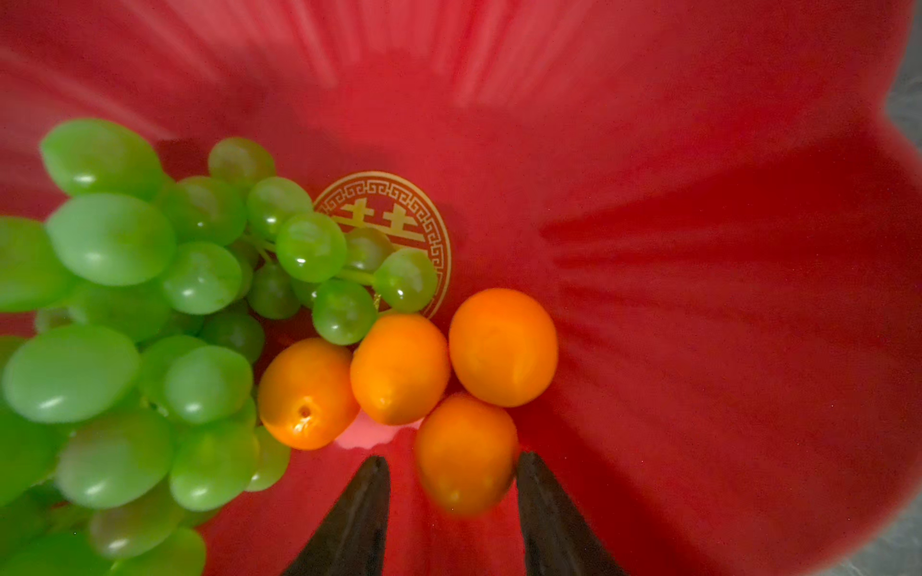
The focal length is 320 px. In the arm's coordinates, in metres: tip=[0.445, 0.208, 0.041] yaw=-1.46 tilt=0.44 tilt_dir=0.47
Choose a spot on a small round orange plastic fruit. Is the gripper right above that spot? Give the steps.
Small round orange plastic fruit: pixel (466, 450)
Spot straight below the gripper: (446, 470)
Offset right in the image ≈ 0.006 m
Offset up in the image ≈ 0.007 m
Image right, in the arm's axes = (cos(yaw), sin(yaw)) = (cos(-1.46), sin(-1.46)) = (0.111, -0.994)
Image up, in the arm's axes = (-sin(yaw), cos(yaw)) = (0.994, 0.111)
Move = offset right · image right + offset up · image up = 0.006 · (0.111, -0.994) + 0.007 · (0.994, 0.111) = (0.008, -0.005) m
Goal = tip + move = (0.445, 0.208) + (0.008, -0.005) = (0.453, 0.203) m
Distance to move = √(0.008² + (-0.005)²) = 0.009 m
Lined up (within 0.02 m)? 0.009 < 0.02, so yes
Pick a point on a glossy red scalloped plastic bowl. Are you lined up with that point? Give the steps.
Glossy red scalloped plastic bowl: pixel (661, 162)
Spot straight below the gripper: (446, 470)
Offset right in the image ≈ 0.054 m
Offset up in the image ≈ 0.079 m
Image right, in the arm's axes = (cos(yaw), sin(yaw)) = (cos(-1.46), sin(-1.46)) = (0.111, -0.994)
Image up, in the arm's axes = (-sin(yaw), cos(yaw)) = (0.994, 0.111)
Move = offset right · image right + offset up · image up = 0.054 · (0.111, -0.994) + 0.079 · (0.994, 0.111) = (0.085, -0.045) m
Goal = tip + move = (0.445, 0.208) + (0.085, -0.045) = (0.530, 0.163) m
Distance to move = √(0.085² + (-0.045)²) = 0.096 m
Lined up (within 0.02 m)? 0.096 ≥ 0.02, so no
